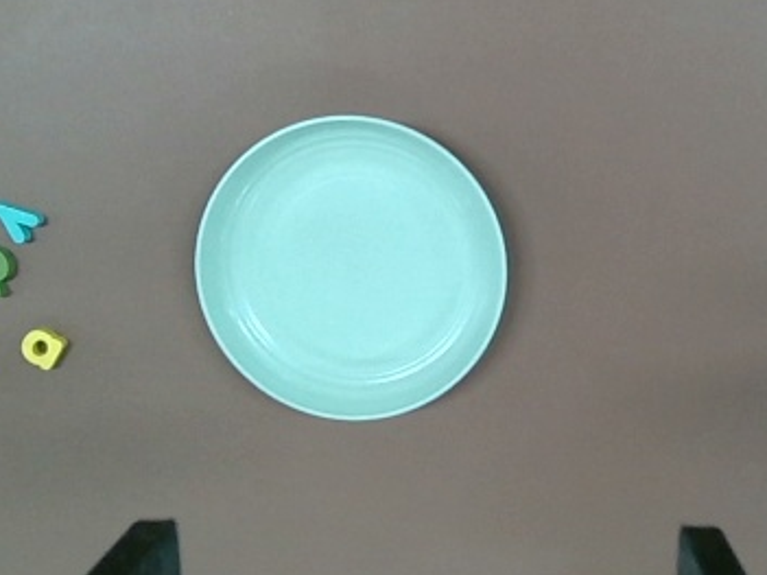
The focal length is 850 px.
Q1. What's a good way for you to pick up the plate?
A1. Grip it gently by the rim and keep it level.

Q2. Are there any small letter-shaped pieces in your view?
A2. Yes, near the left edge.

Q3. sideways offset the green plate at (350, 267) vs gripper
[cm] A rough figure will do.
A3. 8 centimetres left, approximately.

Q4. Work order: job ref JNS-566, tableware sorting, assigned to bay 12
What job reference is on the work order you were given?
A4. JNS-566

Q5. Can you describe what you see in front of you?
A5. I see a round, pale turquoise plate lying on a plain brownish-grey surface. Near the left edge are small blue, green and yellow pieces that look like letters, with the blue and green ones partly cut off. Two dark gripper tips show at the bottom corners.

